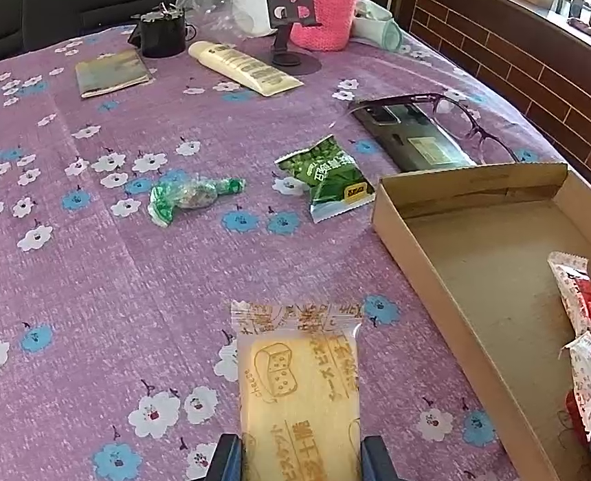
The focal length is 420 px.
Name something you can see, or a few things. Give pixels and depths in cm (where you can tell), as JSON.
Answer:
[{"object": "green twisted candy", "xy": [188, 193], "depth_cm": 27.7}, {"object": "green pea bag", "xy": [330, 174], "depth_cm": 28.3}, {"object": "purple flowered tablecloth", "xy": [31, 275], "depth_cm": 23.8}, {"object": "booklet", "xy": [113, 70], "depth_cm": 44.8}, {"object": "cardboard box", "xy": [443, 269]}, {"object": "black cup", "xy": [160, 32], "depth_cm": 47.3}]

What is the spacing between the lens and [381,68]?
489 mm

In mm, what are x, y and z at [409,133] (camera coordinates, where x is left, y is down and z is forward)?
(-103, -102, 373)

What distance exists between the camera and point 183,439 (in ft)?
0.581

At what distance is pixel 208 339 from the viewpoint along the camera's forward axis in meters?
0.218

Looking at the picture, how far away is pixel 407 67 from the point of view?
0.504 meters

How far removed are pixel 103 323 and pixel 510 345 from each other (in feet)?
0.785

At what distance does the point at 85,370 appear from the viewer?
0.197 m

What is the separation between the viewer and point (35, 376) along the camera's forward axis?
19.1cm

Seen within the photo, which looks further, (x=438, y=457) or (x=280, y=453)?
(x=438, y=457)

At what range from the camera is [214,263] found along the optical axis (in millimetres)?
256

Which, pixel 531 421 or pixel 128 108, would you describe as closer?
pixel 531 421

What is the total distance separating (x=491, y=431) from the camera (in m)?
0.190

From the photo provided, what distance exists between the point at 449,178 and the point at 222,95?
24.2cm

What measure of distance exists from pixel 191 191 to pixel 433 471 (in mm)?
224

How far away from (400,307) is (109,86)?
0.387 m

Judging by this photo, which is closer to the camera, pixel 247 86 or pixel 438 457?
pixel 438 457

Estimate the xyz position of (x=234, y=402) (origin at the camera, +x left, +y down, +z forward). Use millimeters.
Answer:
(30, 78, 194)
